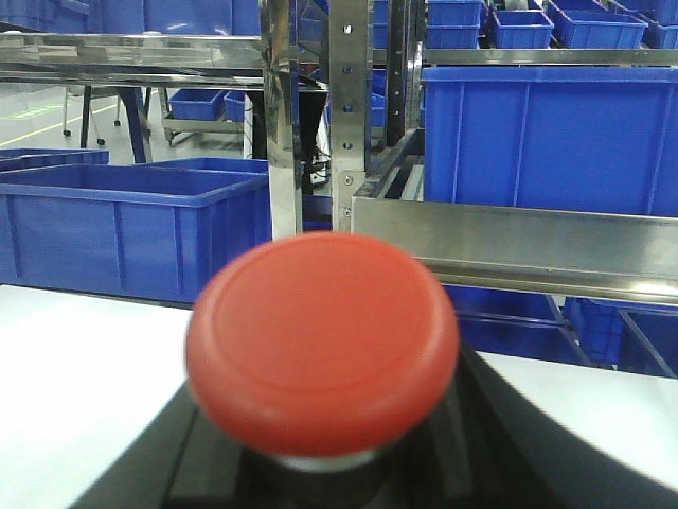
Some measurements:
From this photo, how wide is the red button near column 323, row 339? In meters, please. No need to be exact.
Around 0.04 meters.
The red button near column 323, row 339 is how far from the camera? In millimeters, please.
Around 74 millimeters.
